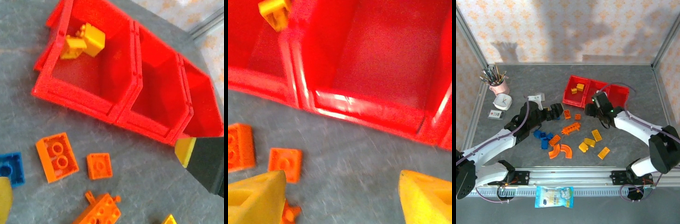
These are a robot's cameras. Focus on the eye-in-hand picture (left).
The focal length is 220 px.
- sideways offset of the red tray at 84,92 from fingertips: Left: 42mm
- the red tray at 84,92 depth (from camera): 276mm
- forward reach from the jaw tips to the orange bricks at 56,157: 130mm
- the orange bricks at 56,157 sideways correction: Left: 69mm
